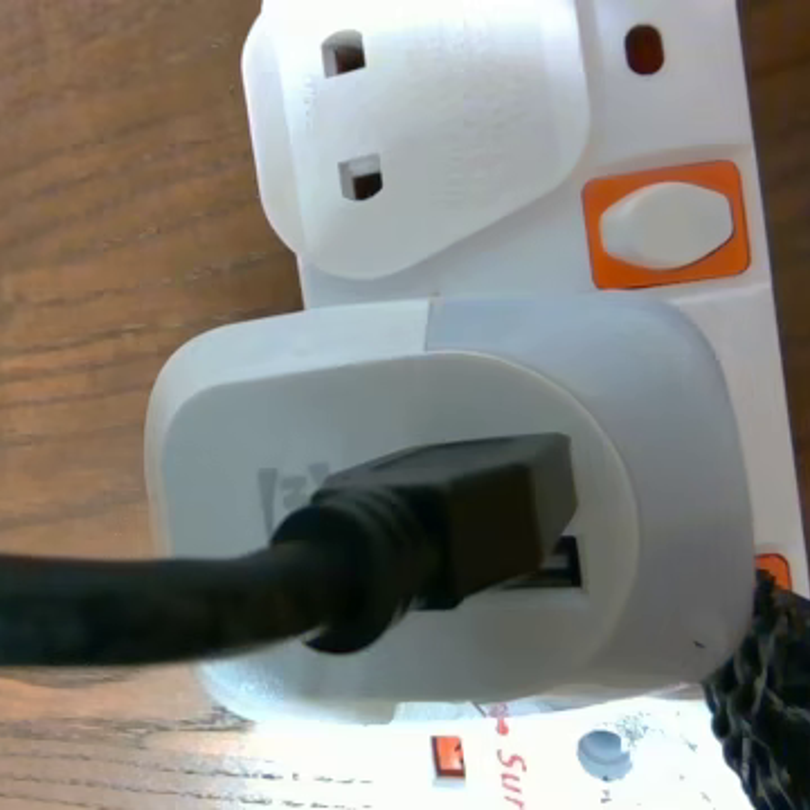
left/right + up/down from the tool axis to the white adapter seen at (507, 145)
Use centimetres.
2.6 centimetres right and 6.2 centimetres up

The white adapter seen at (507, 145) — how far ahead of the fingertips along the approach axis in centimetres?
around 3.2 centimetres

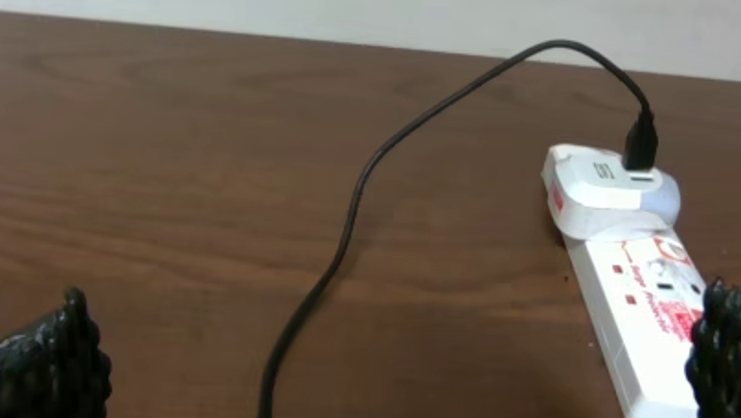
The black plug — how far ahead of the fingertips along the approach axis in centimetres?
around 23.9 centimetres

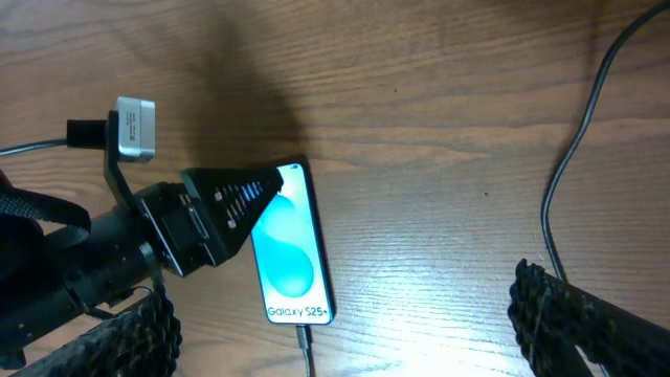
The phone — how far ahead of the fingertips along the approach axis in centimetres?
around 20.7 centimetres

